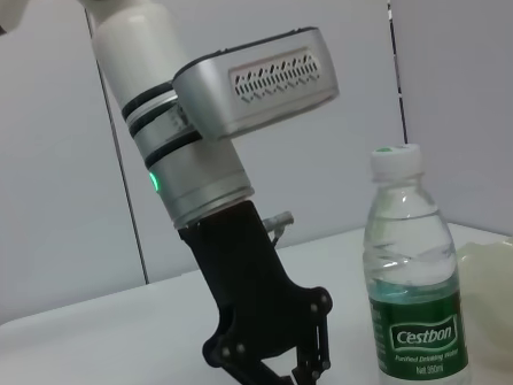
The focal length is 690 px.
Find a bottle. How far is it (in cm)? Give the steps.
Location: (410, 262)
Opposite edges: (367, 287), (456, 276)
Apparent span = √((456 - 367)² + (287 - 276)²) = 90 px
True span ≈ 5.7 cm
Depth = focal length · true span / apparent span = 690 · 5.7 / 90 = 43.7 cm
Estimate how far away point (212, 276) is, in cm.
42.0
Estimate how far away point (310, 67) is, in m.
0.37
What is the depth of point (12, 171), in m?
0.84
